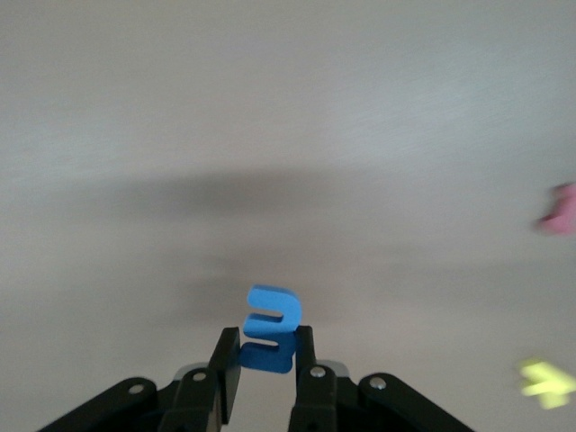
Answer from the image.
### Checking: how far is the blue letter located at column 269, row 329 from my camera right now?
Approximately 0.145 m.

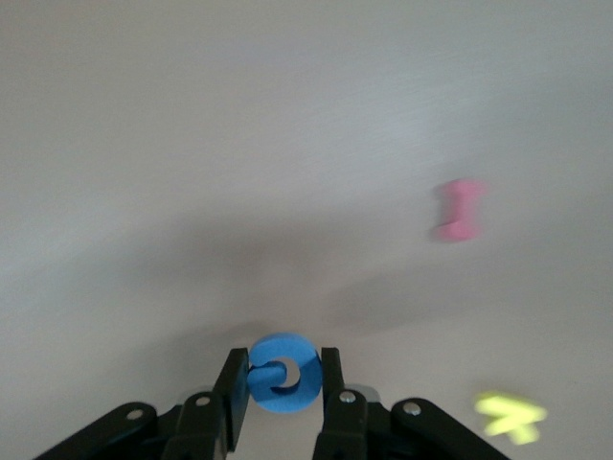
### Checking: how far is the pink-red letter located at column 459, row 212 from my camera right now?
Approximately 0.204 m.

